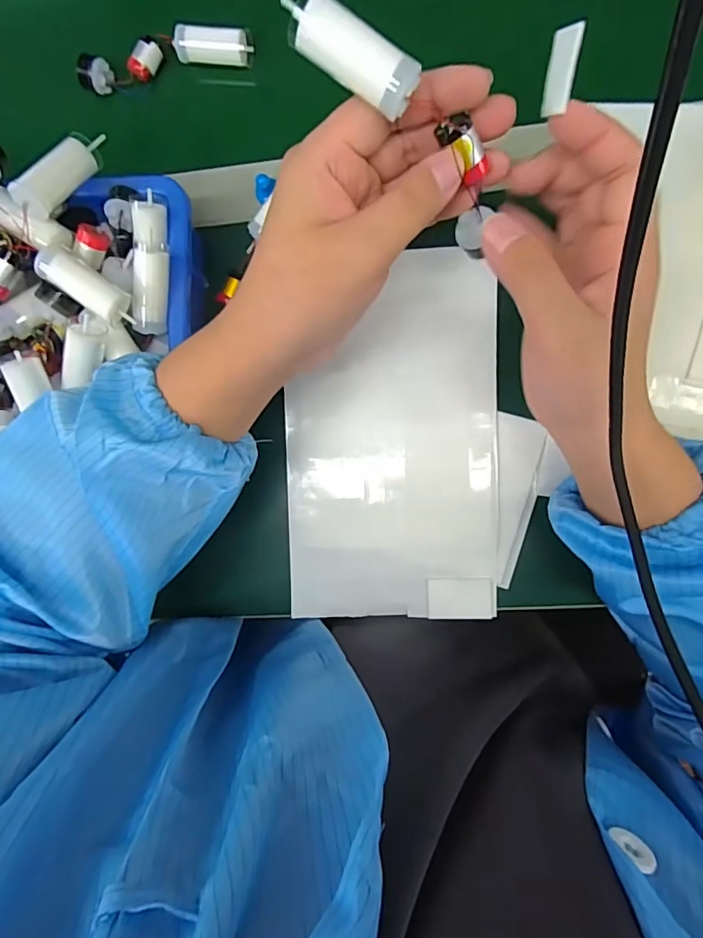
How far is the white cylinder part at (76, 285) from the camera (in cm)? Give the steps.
Edges: (38, 253), (127, 314)
Physical span ≈ 6.2 cm
Span in pixels = √((127 - 38)² + (314 - 253)²) = 108 px
Focal length ≈ 500 px
Depth = focal length · physical span / span in pixels = 500 · 6.2 / 108 = 28.7 cm
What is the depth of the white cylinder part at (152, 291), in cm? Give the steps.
Edges: (146, 247), (144, 335)
Physical span ≈ 5.3 cm
Span in pixels = √((146 - 144)² + (335 - 247)²) = 88 px
Depth = focal length · physical span / span in pixels = 500 · 5.3 / 88 = 30.1 cm
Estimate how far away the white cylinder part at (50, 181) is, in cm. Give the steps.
Edges: (19, 205), (106, 136)
Physical span ≈ 6.3 cm
Span in pixels = √((106 - 19)² + (205 - 136)²) = 111 px
Depth = focal length · physical span / span in pixels = 500 · 6.3 / 111 = 28.4 cm
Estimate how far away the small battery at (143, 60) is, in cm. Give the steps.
Edges: (156, 41), (134, 79)
Physical span ≈ 3.2 cm
Span in pixels = √((156 - 134)² + (79 - 41)²) = 44 px
Depth = focal length · physical span / span in pixels = 500 · 3.2 / 44 = 36.4 cm
